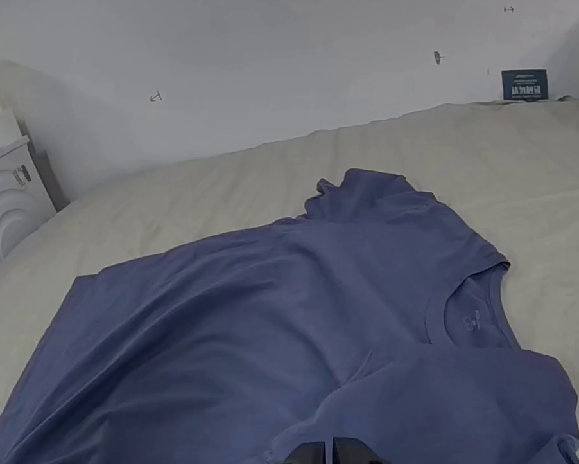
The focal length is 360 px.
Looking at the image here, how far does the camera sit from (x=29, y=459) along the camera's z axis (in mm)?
281

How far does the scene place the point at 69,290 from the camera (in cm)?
59.8

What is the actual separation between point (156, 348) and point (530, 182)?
594 millimetres

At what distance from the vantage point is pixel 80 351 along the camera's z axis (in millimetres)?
425

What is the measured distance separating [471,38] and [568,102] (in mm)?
377

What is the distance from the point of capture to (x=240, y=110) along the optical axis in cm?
125.6

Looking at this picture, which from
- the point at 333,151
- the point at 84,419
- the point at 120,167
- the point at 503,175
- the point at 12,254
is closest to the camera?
the point at 84,419

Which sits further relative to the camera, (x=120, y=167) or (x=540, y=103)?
(x=120, y=167)

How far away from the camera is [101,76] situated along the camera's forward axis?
124.7 cm

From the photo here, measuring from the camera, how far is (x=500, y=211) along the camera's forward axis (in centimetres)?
45.9

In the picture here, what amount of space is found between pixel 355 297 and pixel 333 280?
0.135 ft

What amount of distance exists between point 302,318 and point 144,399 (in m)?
0.18

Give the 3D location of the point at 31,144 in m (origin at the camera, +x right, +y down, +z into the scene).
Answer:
(-1.168, -0.431, 1.388)

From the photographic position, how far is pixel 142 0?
3.588 feet

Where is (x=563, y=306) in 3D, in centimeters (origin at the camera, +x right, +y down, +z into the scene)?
(27.1, 6.6, 28.8)

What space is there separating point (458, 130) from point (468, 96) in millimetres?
414

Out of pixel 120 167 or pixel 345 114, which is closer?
pixel 345 114

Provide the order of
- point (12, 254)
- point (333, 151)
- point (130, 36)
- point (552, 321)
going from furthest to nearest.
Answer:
1. point (130, 36)
2. point (12, 254)
3. point (333, 151)
4. point (552, 321)

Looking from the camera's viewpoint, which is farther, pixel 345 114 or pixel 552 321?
pixel 345 114

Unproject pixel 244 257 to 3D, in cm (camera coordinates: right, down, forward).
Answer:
(-6.2, 3.4, 50.7)

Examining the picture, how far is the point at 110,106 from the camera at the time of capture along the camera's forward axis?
1304 millimetres

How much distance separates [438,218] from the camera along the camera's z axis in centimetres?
46.8

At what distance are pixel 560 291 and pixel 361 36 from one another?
1.04 metres
